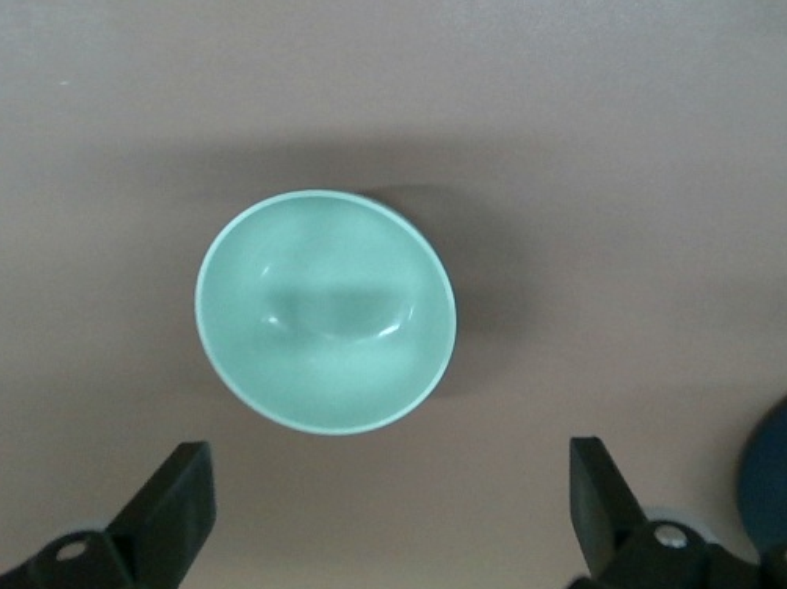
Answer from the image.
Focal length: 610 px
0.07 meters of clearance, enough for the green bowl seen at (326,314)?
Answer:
no
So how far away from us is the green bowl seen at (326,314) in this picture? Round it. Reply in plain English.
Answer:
The image puts the green bowl seen at (326,314) at a depth of 0.36 meters.
